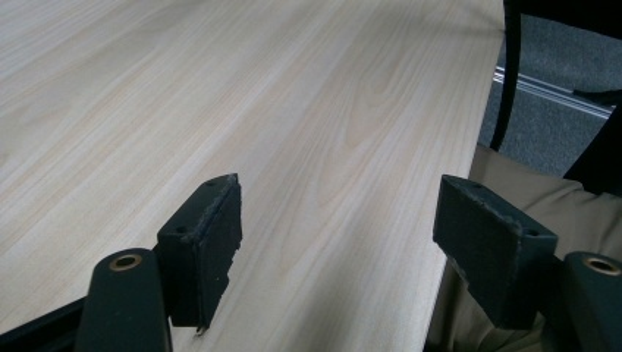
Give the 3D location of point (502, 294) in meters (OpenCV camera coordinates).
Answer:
(0.044, 0.027, 0.072)

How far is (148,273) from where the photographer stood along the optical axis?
6.2 centimetres

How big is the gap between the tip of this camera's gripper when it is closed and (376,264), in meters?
0.058

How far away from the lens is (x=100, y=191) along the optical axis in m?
0.166

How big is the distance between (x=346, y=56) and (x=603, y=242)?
235 millimetres

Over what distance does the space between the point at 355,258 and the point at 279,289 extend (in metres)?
0.039

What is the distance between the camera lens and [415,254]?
15.6cm

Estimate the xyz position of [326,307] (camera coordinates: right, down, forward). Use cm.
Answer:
(0.7, 5.9, 14.1)

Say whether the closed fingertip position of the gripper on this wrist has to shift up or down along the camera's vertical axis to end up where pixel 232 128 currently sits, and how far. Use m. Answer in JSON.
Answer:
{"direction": "up", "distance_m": 0.035}

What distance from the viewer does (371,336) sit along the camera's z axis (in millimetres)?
135

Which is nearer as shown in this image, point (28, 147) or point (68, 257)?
point (68, 257)

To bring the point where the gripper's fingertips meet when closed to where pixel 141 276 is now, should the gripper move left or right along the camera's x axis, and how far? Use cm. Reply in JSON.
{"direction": "left", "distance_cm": 4.3}

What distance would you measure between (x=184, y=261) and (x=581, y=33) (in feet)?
6.102

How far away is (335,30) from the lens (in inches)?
9.87

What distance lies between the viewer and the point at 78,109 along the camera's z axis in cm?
19.5

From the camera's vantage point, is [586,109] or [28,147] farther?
[586,109]

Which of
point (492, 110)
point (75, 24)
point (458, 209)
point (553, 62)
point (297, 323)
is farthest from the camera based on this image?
point (553, 62)

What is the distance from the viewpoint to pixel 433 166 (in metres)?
0.184

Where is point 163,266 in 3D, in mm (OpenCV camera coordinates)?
(-31, 19, 68)

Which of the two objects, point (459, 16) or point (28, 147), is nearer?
point (28, 147)

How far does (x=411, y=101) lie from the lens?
21.2 cm

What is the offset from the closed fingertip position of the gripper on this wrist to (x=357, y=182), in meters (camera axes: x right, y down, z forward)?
(0.016, -0.003, 0.064)

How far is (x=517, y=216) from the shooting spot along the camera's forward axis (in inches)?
2.92

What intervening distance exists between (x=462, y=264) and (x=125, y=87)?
21.9 cm

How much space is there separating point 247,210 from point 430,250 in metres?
0.094

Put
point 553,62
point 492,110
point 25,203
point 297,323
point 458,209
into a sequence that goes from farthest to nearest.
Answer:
point 553,62
point 492,110
point 25,203
point 297,323
point 458,209

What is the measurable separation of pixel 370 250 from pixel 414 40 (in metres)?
0.178
